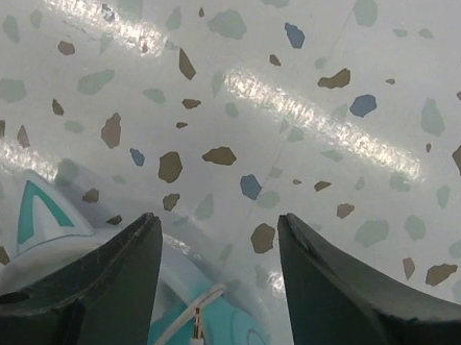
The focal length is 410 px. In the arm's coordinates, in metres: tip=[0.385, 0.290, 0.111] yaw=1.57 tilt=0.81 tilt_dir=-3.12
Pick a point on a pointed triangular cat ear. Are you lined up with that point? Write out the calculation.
Pointed triangular cat ear: pixel (48, 217)
Going straight down, the gripper lands at: (224, 190)
Offset right in the picture ≈ -0.096 m
Offset up in the picture ≈ -0.012 m
Picture right, in the arm's axes = (cos(yaw), sin(yaw)) = (cos(1.57), sin(1.57)) = (0.001, 1.000)
Picture up, in the arm's axes = (-sin(yaw), cos(yaw)) = (-1.000, 0.001)
Move = offset right · picture right + offset up · picture up = -0.096 · (0.001, 1.000) + (-0.012) · (-1.000, 0.001) = (0.012, -0.096) m
New position = tip + move = (0.385, 0.290) + (0.012, -0.096) = (0.397, 0.194) m
Length of the move = √(0.012² + (-0.096)²) = 0.097 m
Lined up (within 0.02 m)? 0.097 ≥ 0.02, so no
